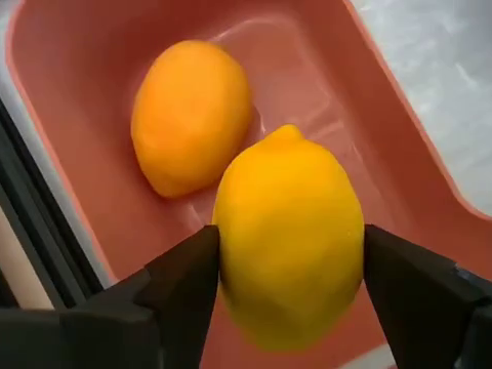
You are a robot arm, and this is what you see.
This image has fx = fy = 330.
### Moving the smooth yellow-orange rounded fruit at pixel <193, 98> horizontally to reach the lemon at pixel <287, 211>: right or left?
right

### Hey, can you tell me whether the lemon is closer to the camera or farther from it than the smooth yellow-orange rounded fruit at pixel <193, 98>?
closer

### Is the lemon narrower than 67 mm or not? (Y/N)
Y

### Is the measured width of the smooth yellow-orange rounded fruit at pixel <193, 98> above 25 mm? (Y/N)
Y

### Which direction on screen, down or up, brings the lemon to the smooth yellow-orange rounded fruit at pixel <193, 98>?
up

